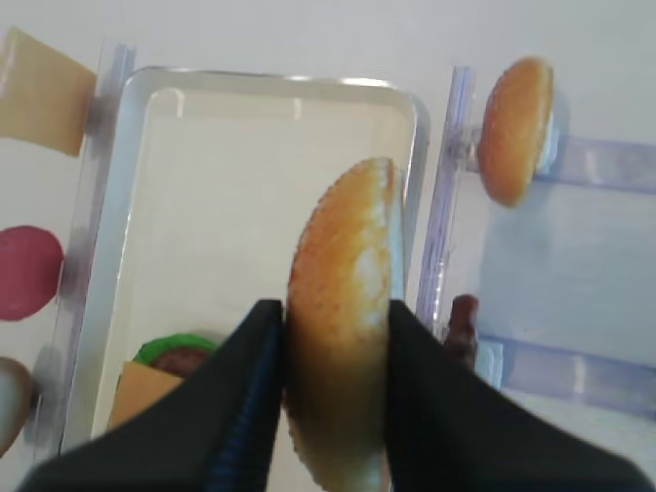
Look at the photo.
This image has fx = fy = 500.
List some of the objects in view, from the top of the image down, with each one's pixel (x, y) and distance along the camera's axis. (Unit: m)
beige block: [46, 94], 0.412 m
red round food: [31, 257], 0.421 m
dark brown sausage: [460, 343], 0.274 m
green lettuce: [149, 352], 0.400 m
brown burger patty: [181, 362], 0.374 m
brown egg: [15, 381], 0.432 m
beige block: [140, 386], 0.373 m

